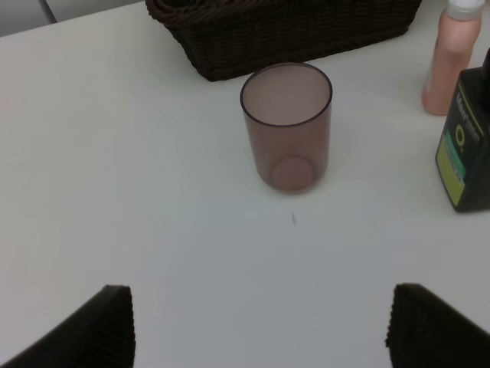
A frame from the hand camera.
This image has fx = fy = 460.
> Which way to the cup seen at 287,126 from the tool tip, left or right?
Right
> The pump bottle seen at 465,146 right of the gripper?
Yep
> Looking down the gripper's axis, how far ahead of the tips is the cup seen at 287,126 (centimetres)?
20.7 centimetres
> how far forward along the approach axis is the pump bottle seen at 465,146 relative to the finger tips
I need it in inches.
8.1 inches
